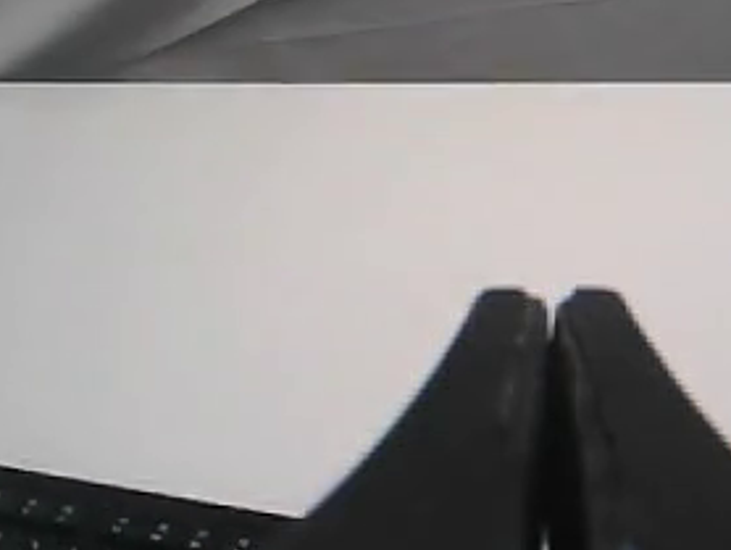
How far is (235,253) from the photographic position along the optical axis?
2.349ft

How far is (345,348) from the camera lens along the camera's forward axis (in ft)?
2.037

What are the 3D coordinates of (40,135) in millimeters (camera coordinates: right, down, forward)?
(-217, -96, 908)

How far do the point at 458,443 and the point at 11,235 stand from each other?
74.5 centimetres

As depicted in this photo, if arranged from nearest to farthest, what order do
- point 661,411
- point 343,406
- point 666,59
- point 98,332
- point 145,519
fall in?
point 661,411
point 145,519
point 343,406
point 98,332
point 666,59

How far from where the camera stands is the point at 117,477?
0.591 m

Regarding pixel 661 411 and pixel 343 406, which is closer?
pixel 661 411

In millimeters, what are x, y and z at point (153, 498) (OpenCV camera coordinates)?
(-80, 85, 539)

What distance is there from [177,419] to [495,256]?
167mm

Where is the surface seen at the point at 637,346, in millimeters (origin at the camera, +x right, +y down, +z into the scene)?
(21, 6, 101)

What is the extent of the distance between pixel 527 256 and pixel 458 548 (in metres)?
0.572

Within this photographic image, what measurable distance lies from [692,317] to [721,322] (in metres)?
0.014

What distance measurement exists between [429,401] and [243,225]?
65.0 centimetres

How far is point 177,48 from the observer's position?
137.0 centimetres

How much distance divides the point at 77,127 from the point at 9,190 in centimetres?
7.5

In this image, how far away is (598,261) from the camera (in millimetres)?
621

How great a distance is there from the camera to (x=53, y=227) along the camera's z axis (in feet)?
2.605

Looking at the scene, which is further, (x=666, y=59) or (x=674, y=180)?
(x=666, y=59)

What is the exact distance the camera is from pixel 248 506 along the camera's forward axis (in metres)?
0.553

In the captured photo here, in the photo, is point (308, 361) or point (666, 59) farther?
point (666, 59)

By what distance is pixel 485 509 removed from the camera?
7.9 cm

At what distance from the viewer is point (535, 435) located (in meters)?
0.094

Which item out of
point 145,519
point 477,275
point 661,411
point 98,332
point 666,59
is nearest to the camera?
point 661,411
